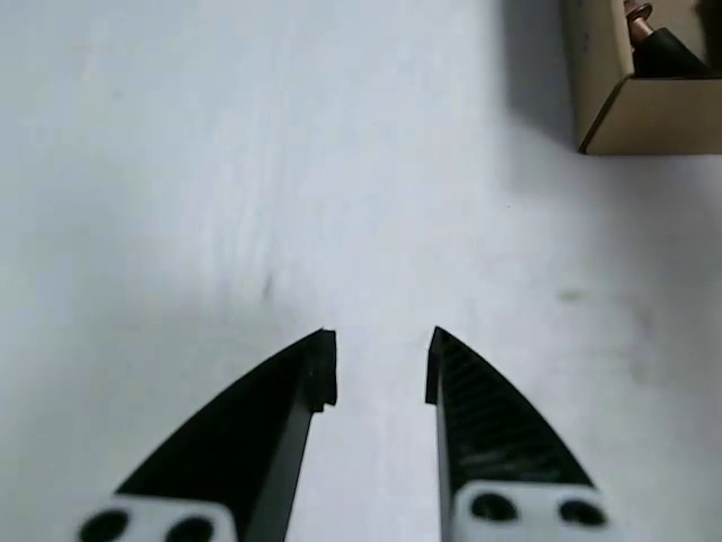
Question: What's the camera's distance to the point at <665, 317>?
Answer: 198 mm

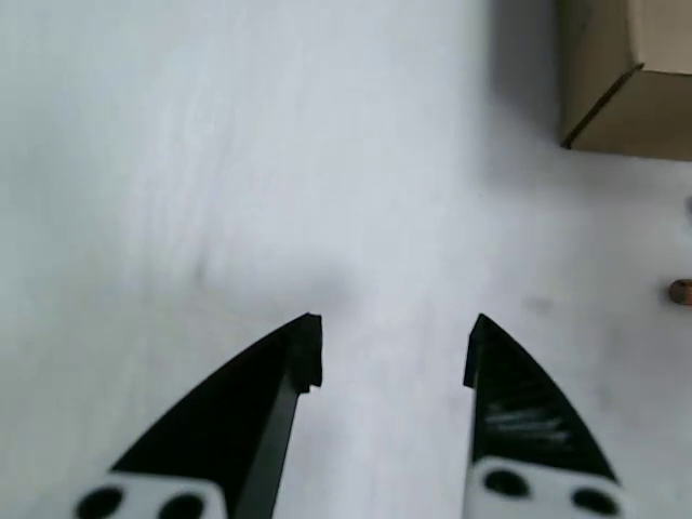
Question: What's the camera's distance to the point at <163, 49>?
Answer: 210 mm

